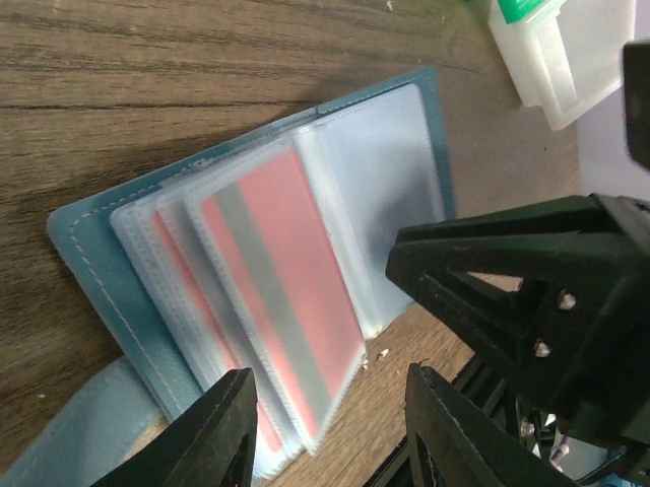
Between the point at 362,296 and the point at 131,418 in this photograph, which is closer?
the point at 131,418

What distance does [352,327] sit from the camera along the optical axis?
0.154m

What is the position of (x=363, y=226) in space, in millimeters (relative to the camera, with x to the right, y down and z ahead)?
(14, -8, 164)

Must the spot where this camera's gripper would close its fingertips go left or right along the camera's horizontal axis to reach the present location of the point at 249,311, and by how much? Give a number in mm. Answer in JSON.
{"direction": "left", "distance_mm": 23}

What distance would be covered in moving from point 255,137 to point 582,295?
0.119 m

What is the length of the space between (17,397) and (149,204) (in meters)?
0.054

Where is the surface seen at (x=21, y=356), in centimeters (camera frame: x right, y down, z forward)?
(-7.3, 2.6, 9.3)

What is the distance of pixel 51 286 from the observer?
0.098 m

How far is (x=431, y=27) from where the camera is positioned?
0.239 metres

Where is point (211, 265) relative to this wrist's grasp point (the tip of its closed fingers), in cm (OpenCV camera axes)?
(-3.2, -3.0, 1.2)

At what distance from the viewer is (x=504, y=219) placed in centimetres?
16.0

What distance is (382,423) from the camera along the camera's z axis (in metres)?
0.200

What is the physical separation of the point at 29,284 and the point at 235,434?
62mm

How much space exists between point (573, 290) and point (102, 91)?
0.149 metres

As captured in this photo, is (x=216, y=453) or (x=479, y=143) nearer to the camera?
(x=216, y=453)

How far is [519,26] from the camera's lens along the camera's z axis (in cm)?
26.4

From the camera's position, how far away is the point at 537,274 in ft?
0.420

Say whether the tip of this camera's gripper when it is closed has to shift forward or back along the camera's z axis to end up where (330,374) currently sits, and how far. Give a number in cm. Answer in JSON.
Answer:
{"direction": "forward", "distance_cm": 4.6}

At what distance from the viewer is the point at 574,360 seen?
0.126 metres

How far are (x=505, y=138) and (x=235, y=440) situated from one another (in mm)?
328

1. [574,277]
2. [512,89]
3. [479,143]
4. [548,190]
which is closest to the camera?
[574,277]

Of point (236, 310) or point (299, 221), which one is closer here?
point (236, 310)

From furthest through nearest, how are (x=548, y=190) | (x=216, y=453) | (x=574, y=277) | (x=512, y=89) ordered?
(x=548, y=190) → (x=512, y=89) → (x=574, y=277) → (x=216, y=453)

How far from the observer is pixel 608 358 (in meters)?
0.122

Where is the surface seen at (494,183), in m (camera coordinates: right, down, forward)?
(0.130, -0.050, 0.312)

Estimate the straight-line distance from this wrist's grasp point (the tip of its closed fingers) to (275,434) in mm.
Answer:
43

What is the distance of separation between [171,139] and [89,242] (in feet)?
0.133
